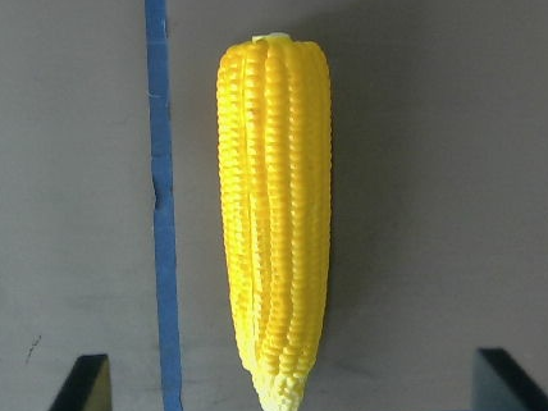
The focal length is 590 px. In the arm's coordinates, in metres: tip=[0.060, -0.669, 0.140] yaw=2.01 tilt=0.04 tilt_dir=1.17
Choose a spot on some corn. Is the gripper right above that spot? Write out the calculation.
Corn: pixel (275, 229)
Spot straight below the gripper: (262, 254)
Error right in the picture ~ 0.006 m
Error up in the picture ~ 0.011 m
Picture right, in the arm's axes = (cos(yaw), sin(yaw)) = (cos(2.01), sin(2.01)) = (-0.425, 0.905)
Picture up, in the arm's axes = (-sin(yaw), cos(yaw)) = (-0.905, -0.425)
Move = error right * picture right + error up * picture up = 0.006 * (-0.425, 0.905) + 0.011 * (-0.905, -0.425) = (-0.013, 0.001) m
Target = tip + move = (0.060, -0.669) + (-0.013, 0.001) = (0.047, -0.668) m
Distance to move = sqrt((-0.013)**2 + 0.001**2) = 0.013 m
Lined up (within 0.02 m)? 0.013 < 0.02, so yes
